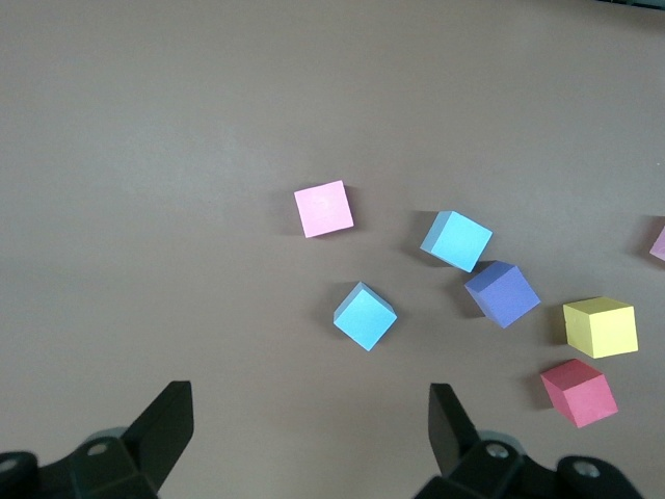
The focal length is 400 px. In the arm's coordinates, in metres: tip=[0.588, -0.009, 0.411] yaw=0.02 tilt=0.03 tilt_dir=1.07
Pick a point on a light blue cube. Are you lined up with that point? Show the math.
Light blue cube: at (364, 316)
Where the gripper would land: (325, 279)
Offset right in the image ≈ 0.051 m
Offset up in the image ≈ -0.043 m
Image right, in the arm's axes = (cos(yaw), sin(yaw)) = (cos(0.02), sin(0.02)) = (1.000, 0.020)
Image up, in the arm's axes = (-sin(yaw), cos(yaw)) = (-0.020, 1.000)
Move = offset right × image right + offset up × image up = 0.051 × (1.000, 0.020) + (-0.043) × (-0.020, 1.000) = (0.052, -0.042) m
Goal = tip + move = (0.588, -0.009) + (0.052, -0.042) = (0.640, -0.051) m
Length of the move = √(0.052² + (-0.042)²) = 0.067 m
Lined up (within 0.02 m)? 0.067 ≥ 0.02, so no
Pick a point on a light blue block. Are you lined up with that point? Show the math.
Light blue block: at (455, 239)
Where the gripper would land: (325, 279)
Offset right in the image ≈ 0.170 m
Offset up in the image ≈ 0.055 m
Image right, in the arm's axes = (cos(yaw), sin(yaw)) = (cos(0.02), sin(0.02)) = (1.000, 0.020)
Image up, in the arm's axes = (-sin(yaw), cos(yaw)) = (-0.020, 1.000)
Move = offset right × image right + offset up × image up = 0.170 × (1.000, 0.020) + 0.055 × (-0.020, 1.000) = (0.169, 0.058) m
Goal = tip + move = (0.588, -0.009) + (0.169, 0.058) = (0.757, 0.049) m
Length of the move = √(0.169² + 0.058²) = 0.179 m
Lined up (within 0.02 m)? 0.179 ≥ 0.02, so no
